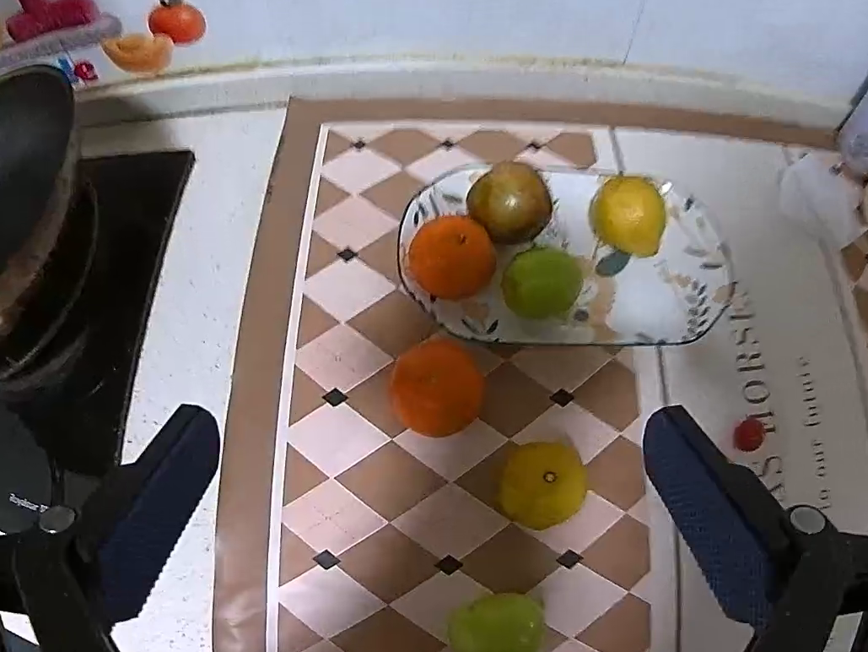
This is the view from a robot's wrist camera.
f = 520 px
Does moving the lemon to the image centre require decreasing its x-coordinate?

yes

Which half of the photo could be discarded by mistake without losing the part of the oval patterned plate @ (696, 293), right or left?

left

